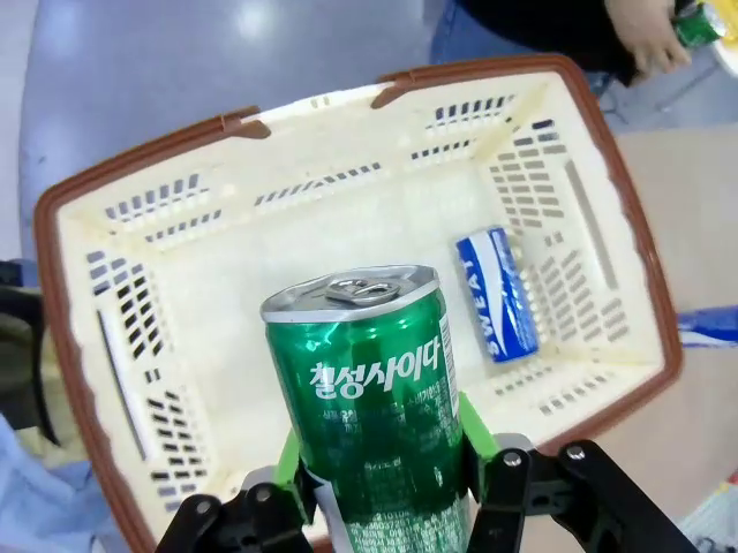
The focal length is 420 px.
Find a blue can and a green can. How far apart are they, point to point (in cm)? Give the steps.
Blue can: at (492, 279), depth ≈ 38.6 cm
Green can: at (360, 339), depth ≈ 9.3 cm
Difference in the image plane ≈ 12.7 cm
Depth difference = 38.6 - 9.3 = 29.3 cm
Distance = sqrt(difference in the image plane^2 + depth difference^2) = sqrt(12.7^2 + 29.3^2) = 31.9 cm
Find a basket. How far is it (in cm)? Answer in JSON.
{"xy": [165, 242], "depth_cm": 36.3}
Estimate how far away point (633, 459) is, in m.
0.440
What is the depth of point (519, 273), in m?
0.423
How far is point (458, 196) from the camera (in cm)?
43.9
